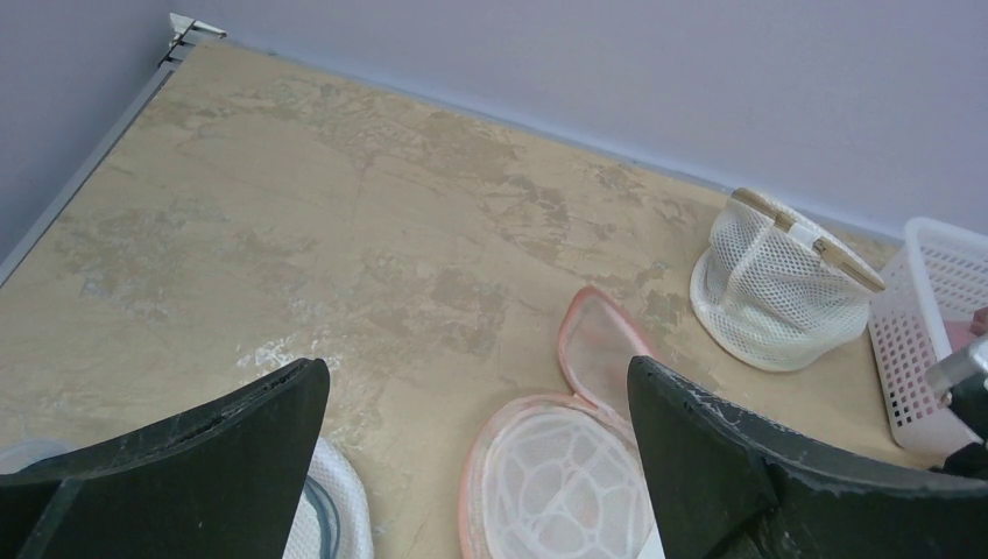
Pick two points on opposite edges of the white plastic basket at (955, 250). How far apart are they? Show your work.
Actual size ≈ 24.2 cm
Edge pixels: (921, 451), (933, 220)
Apparent size = √((933 − 921)² + (451 − 220)²) = 231 px
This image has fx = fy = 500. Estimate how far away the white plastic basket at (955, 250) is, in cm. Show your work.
Depth = focal length × actual size / apparent size = 500 × 24.2 / 231 = 52.4 cm
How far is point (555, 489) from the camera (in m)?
0.398
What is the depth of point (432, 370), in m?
0.433
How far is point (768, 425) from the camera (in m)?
0.092
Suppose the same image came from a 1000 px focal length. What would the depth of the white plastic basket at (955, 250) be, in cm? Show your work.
Depth = focal length × actual size / apparent size = 1000 × 24.2 / 231 = 104.8 cm
